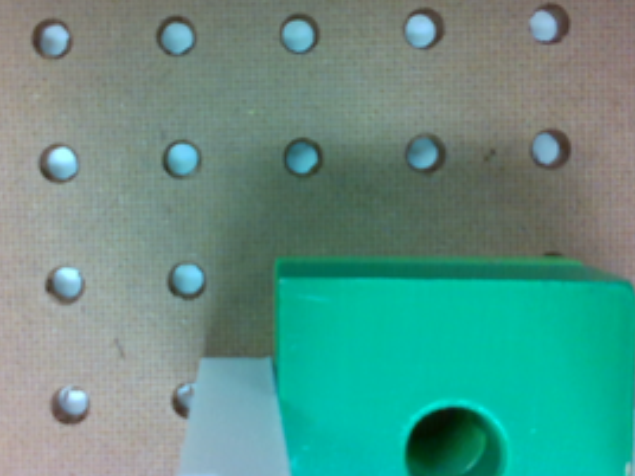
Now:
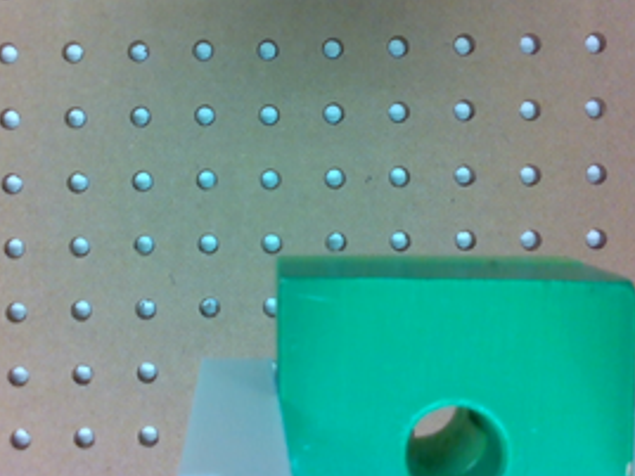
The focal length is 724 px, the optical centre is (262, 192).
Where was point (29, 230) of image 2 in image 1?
out of view
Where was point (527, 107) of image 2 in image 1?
out of view
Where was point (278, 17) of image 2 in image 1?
out of view
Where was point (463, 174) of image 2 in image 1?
out of view
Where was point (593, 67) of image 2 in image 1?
out of view
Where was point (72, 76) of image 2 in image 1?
out of view
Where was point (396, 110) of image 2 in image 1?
[542, 21]
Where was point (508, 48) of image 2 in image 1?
out of view
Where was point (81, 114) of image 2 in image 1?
out of view
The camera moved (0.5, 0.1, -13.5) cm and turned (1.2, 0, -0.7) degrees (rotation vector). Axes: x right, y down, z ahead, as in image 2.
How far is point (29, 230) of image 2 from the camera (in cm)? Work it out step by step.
Match in image 1: out of view, so can't triangulate
Depth ≈ 28.7 cm
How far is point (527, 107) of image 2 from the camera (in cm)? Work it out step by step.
Match in image 1: out of view, so can't triangulate
Depth ≈ 28.5 cm
